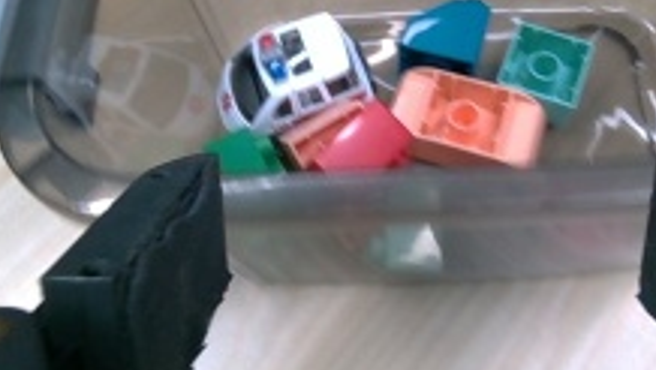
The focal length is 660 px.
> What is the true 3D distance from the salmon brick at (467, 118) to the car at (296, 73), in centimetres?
Best guess: 7.0cm.
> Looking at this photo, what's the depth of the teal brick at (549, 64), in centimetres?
26.2cm or so.
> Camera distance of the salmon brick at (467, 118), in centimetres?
25.8cm, roughly.
